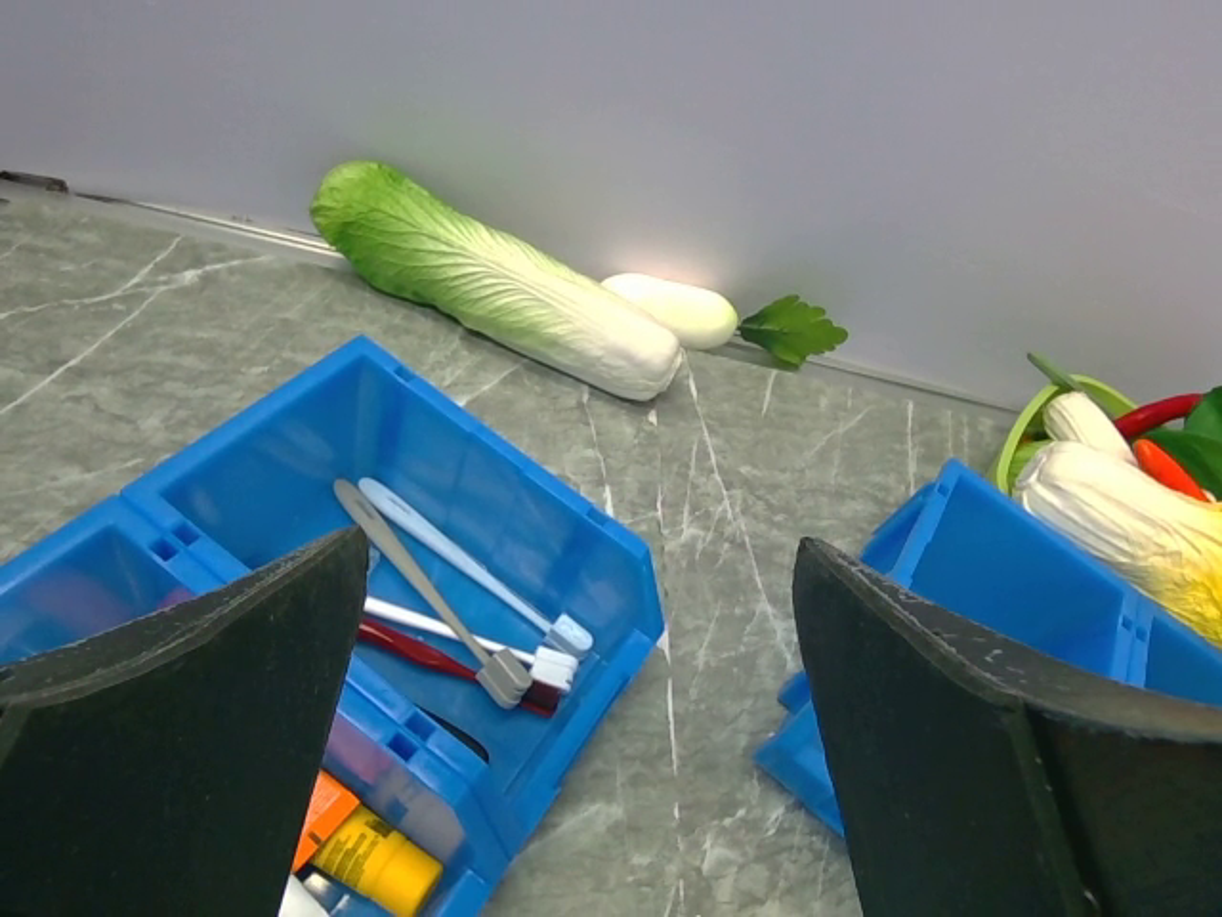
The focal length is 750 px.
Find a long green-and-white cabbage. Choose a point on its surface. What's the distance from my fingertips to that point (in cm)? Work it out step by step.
Where the fingertips would meet: pixel (578, 552), depth ≈ 14.9 cm
Long green-and-white cabbage: pixel (487, 287), depth ≈ 56.1 cm
Forward = object depth − fingertip depth = 56.1 − 14.9 = 41.2 cm
Right of the fingertips ≈ -8.5 cm
Down from the fingertips ≈ -15.0 cm
Total distance = √(forward² + right² + down²) = √(41.2² + (-8.5)² + (-15.0)²) = 44.7 cm
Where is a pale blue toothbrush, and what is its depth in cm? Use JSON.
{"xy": [468, 560], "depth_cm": 47.8}
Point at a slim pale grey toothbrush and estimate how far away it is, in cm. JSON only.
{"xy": [424, 585], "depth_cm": 45.2}
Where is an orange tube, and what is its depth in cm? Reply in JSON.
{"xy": [375, 860], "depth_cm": 34.6}
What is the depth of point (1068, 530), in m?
0.514
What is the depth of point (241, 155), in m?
0.575
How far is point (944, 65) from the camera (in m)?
0.514
